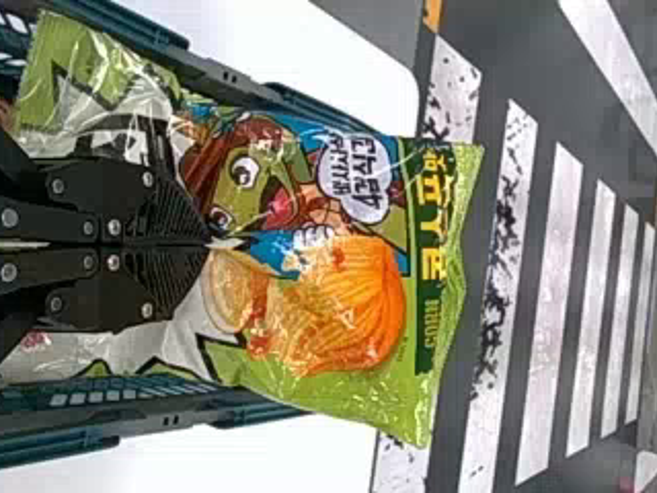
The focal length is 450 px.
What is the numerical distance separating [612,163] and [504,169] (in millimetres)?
2179

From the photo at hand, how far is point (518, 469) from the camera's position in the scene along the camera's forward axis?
280.9cm

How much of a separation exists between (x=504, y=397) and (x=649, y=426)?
4541 mm

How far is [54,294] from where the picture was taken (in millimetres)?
159

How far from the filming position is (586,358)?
12.028ft

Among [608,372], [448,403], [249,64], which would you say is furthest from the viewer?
[608,372]

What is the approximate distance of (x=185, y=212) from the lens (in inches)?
8.97

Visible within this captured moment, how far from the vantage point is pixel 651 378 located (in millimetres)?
5540

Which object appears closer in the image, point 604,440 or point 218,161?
point 218,161

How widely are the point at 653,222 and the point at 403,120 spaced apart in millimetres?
6066

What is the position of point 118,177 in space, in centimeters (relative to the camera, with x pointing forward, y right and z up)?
(18.8, -8.8, 2.9)

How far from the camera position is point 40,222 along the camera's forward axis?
0.490ft

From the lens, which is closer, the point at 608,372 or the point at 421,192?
the point at 421,192

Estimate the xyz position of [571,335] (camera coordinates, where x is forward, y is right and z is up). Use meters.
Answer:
(3.391, 1.891, -0.694)

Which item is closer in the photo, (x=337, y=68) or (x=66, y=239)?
(x=66, y=239)

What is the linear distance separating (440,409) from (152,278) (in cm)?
215.6

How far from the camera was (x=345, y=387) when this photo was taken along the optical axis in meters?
0.241

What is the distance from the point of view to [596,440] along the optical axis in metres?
4.040

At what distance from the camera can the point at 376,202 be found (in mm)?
242

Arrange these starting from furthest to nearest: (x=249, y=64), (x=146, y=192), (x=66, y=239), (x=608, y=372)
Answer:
(x=608, y=372) → (x=249, y=64) → (x=146, y=192) → (x=66, y=239)

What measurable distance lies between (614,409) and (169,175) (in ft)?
18.001

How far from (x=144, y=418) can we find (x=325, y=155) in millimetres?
177

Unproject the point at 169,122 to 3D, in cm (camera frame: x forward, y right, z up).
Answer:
(24.1, -8.5, 6.7)
